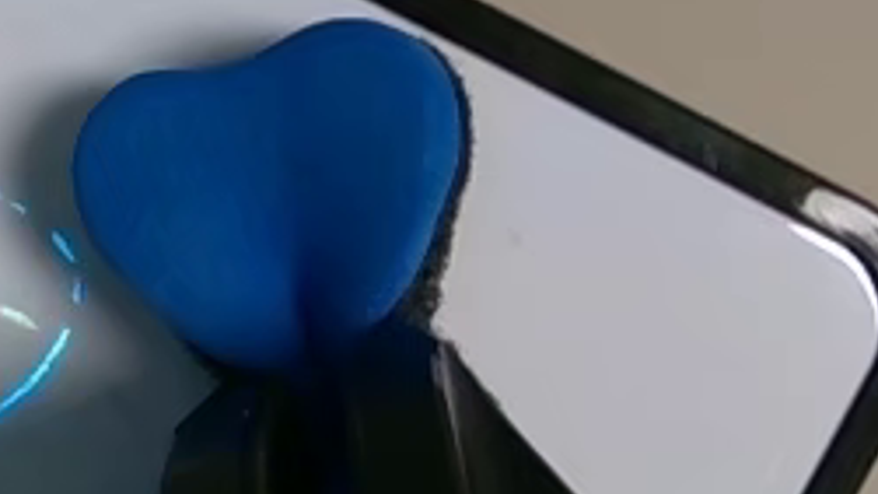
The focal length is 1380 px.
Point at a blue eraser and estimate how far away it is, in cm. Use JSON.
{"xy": [274, 194], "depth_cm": 13.4}
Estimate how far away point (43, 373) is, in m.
0.17
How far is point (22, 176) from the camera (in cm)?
16.8
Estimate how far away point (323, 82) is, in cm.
13.5
